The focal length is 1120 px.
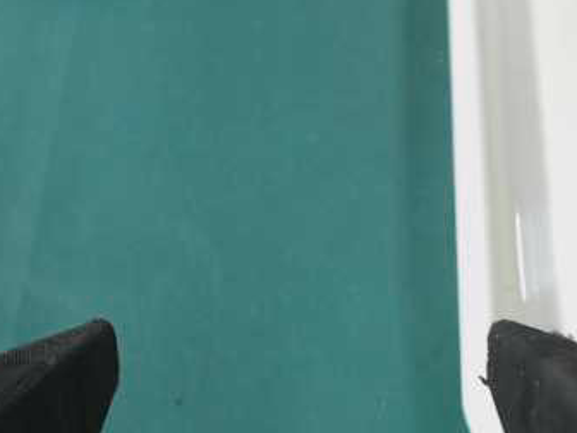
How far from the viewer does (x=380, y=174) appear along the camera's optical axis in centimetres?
40.8

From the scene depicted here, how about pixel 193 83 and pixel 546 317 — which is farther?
pixel 193 83

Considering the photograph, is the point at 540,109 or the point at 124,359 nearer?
the point at 124,359

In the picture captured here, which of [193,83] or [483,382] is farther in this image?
[193,83]

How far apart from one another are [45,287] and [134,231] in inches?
1.45

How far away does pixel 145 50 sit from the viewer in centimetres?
44.3

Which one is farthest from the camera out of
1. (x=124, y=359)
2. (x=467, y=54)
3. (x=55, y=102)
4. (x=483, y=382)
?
(x=55, y=102)

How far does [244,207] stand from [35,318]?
0.083 metres

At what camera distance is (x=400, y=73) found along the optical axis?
17.30 inches

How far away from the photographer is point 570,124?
0.425 metres

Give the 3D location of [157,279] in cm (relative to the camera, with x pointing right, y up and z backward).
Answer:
(-4.4, -2.1, -37.8)

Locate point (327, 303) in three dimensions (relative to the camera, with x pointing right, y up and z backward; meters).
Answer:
(0.013, -0.029, -0.374)

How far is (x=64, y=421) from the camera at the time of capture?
0.132 meters

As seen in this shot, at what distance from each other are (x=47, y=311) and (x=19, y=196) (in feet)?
0.164

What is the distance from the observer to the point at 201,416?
347 millimetres

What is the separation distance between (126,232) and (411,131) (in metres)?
0.113

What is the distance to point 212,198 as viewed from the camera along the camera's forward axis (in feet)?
1.310

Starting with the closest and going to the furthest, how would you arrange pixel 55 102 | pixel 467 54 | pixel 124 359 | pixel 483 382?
pixel 483 382
pixel 124 359
pixel 467 54
pixel 55 102

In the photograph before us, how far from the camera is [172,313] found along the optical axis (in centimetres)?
37.0

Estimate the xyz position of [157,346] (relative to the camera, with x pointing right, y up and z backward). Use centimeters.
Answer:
(-4.3, -4.2, -36.2)

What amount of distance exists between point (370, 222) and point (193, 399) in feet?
0.303

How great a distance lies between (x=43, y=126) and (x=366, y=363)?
152 mm

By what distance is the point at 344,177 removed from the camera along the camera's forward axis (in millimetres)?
407
